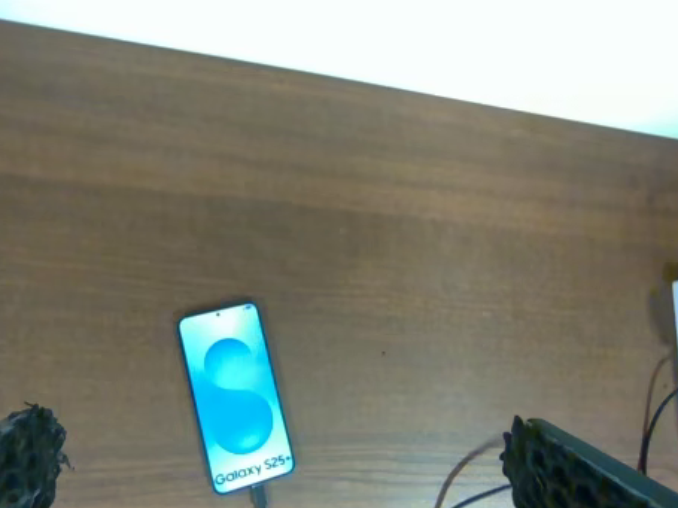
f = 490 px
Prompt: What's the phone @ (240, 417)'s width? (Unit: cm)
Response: 7.3 centimeters wide.

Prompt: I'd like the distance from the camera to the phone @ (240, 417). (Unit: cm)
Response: Roughly 43.3 centimeters.

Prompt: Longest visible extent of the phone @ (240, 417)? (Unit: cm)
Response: Approximately 15.8 centimeters.

